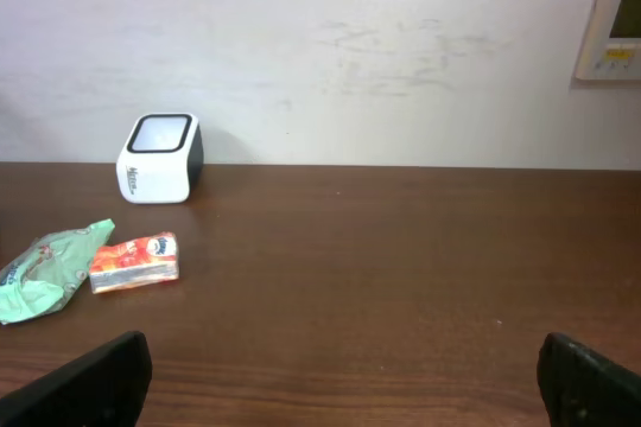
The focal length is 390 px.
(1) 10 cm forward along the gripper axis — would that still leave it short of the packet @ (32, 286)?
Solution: Yes.
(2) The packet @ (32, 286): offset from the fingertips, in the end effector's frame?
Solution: Left by 263 mm / down by 121 mm / forward by 195 mm.
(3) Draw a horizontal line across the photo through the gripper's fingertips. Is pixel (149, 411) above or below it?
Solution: Below.
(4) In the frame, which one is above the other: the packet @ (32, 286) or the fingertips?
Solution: The packet @ (32, 286).
